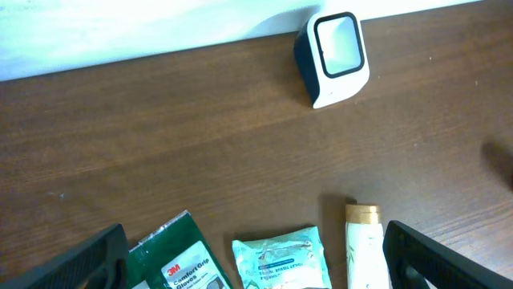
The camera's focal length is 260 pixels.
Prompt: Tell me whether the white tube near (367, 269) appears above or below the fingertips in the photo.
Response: below

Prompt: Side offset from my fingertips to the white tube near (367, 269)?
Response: right 152 millimetres

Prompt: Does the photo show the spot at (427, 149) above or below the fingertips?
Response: above

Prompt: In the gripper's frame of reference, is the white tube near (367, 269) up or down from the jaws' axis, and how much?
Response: down 238 millimetres

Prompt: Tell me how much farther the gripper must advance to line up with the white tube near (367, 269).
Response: 173 millimetres

